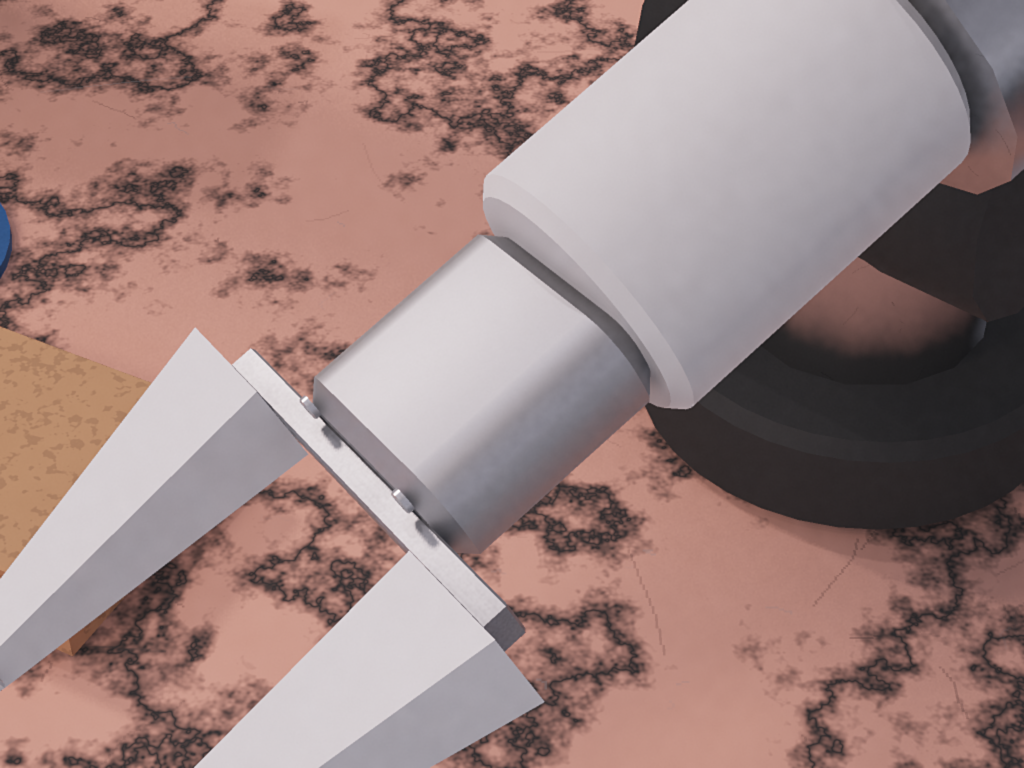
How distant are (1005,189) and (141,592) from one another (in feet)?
0.847

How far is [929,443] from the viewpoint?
533mm

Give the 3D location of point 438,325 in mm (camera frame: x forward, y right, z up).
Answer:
(356, -14, 11)

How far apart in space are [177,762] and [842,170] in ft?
0.821

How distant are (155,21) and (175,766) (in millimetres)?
364

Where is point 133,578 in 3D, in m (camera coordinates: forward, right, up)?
(0.372, -0.074, -0.038)

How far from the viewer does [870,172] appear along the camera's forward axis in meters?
0.347

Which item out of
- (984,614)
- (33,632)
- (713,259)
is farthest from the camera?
(984,614)

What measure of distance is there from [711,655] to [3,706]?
190mm

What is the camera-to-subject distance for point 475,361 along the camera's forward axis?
0.347 metres

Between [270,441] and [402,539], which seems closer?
[402,539]

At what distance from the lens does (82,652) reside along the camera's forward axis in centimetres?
52.2

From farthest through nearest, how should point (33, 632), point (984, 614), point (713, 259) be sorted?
point (984, 614) → point (33, 632) → point (713, 259)

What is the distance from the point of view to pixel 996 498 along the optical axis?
1.831 feet

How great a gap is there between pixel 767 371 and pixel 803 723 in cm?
10.6

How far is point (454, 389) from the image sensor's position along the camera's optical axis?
34.5 centimetres

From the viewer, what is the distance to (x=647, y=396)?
0.349 metres

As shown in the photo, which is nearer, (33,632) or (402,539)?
(402,539)

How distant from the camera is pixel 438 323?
1.170 feet

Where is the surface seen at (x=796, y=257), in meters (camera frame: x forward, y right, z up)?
(0.347, 0.052, 0.023)

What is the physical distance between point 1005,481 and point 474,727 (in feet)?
0.915

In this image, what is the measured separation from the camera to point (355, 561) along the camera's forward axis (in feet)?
1.794
